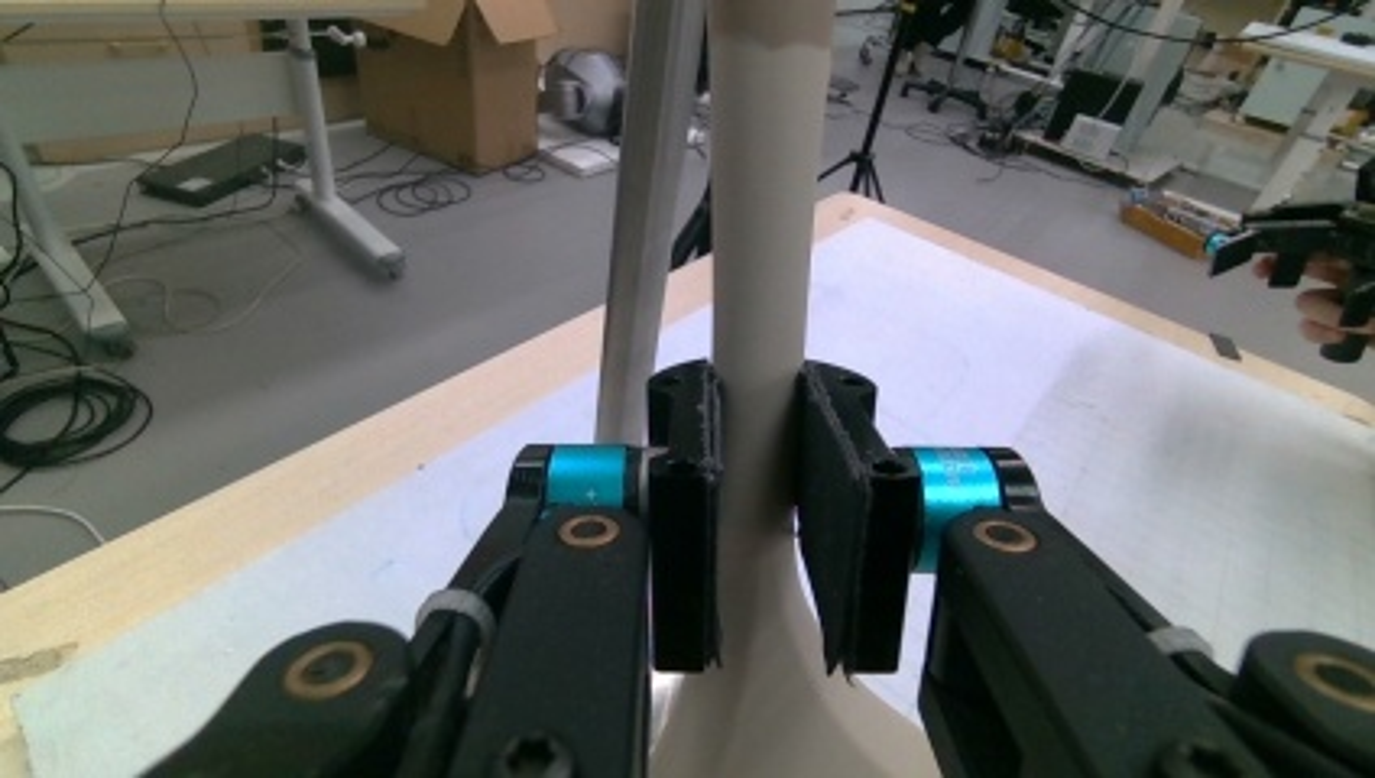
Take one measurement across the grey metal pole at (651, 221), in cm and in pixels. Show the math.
Physical size: about 1.7 cm
Edge pixels: (615, 217), (673, 224)
Apparent size = sqrt((673 - 615)^2 + (224 - 217)^2) = 58 px
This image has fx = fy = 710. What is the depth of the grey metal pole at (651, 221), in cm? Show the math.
Distance = focal length * physical size / apparent size = 710 * 1.7 / 58 = 20.8 cm
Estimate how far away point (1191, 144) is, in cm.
372.6
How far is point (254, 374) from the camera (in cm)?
138.0
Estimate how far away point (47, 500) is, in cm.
109.1
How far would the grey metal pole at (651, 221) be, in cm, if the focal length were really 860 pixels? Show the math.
Distance = focal length * physical size / apparent size = 860 * 1.7 / 58 = 25.2 cm
